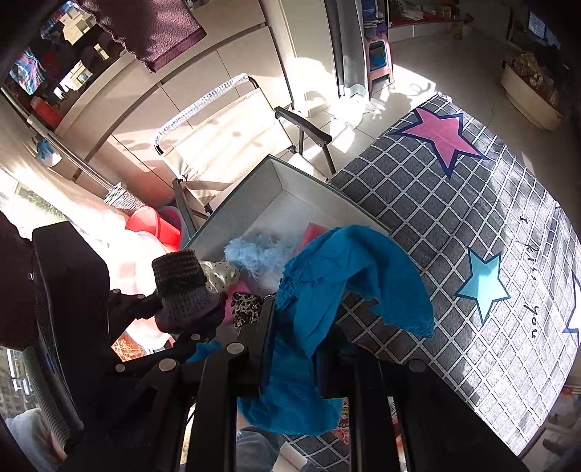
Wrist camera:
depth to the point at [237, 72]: 80 cm.
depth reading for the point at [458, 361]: 25 cm.
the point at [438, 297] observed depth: 29 cm.
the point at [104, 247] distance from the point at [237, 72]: 109 cm.
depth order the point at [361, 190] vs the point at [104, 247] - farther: The point at [104, 247].
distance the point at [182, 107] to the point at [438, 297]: 112 cm.
